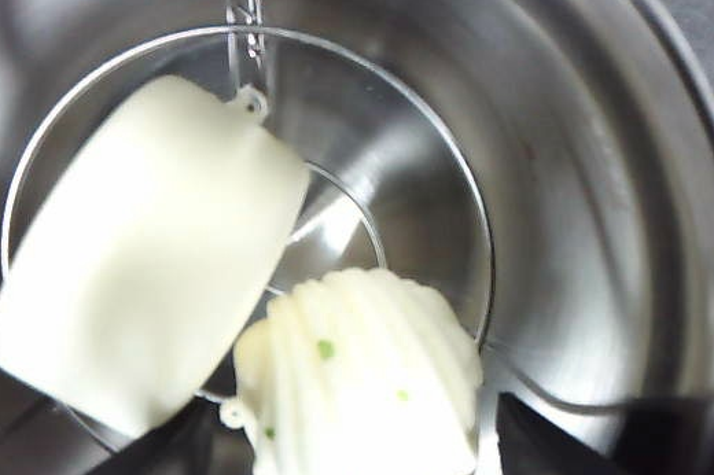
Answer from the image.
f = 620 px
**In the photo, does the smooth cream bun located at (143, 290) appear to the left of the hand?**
Yes.

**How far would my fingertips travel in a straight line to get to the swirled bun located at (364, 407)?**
0.010 metres in a straight line.

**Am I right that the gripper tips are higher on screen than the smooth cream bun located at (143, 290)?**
No.

